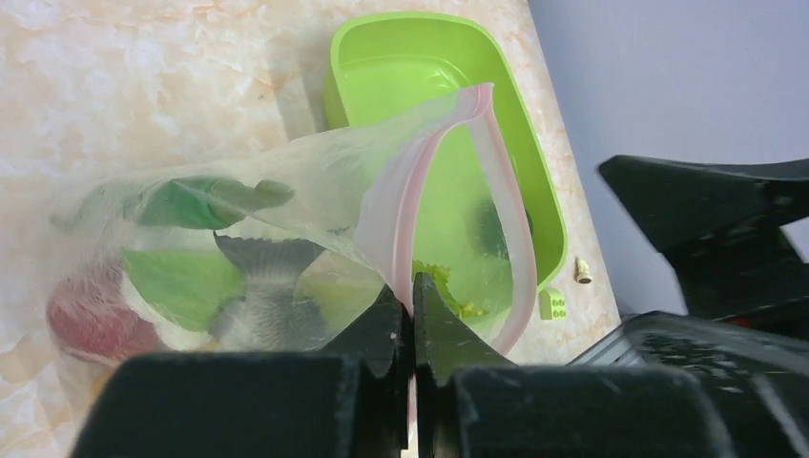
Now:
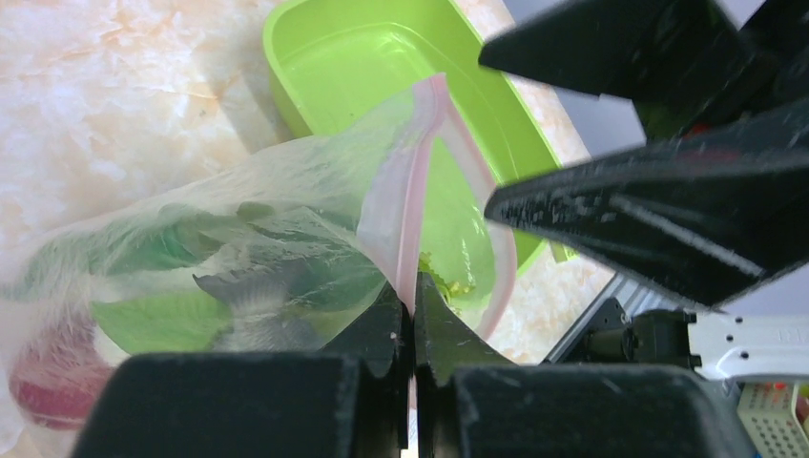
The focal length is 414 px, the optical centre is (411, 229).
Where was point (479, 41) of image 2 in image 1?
[520, 99]
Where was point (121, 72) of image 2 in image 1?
[201, 43]
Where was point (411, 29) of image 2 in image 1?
[461, 72]
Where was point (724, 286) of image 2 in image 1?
moved
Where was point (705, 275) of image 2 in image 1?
moved
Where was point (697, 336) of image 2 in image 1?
hidden
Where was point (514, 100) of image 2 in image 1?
[539, 159]
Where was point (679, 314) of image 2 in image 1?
hidden
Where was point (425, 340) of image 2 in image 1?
on the gripper
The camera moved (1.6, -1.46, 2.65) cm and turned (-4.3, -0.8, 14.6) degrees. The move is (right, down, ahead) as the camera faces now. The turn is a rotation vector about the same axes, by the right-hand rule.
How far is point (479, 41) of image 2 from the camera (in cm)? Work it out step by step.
Match in image 1: (520, 99)
Lens distortion: small
Without the rotation = (520, 99) rotated by (4.3, 0.8, -14.6) degrees = (488, 39)
Parallax in x = 488 - 479 = 9 px, too small to triangulate
Estimated depth ≈ 51.3 cm
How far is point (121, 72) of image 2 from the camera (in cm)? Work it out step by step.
Match in image 1: (201, 43)
Lens distortion: small
Without the rotation = (201, 43) rotated by (4.3, 0.8, -14.6) degrees = (157, 67)
Parallax in x = 157 - 121 = 36 px
Pixels from centre = 157 - 411 = -254 px
Depth = (focal length × move right - pixels from centre × move ahead) / parallax = (414 × 1.6 - (-254) × 2.65) / 36 = (662.4 - (-673.1)) / 36 = 1335.5 / 36 = 37.1 cm
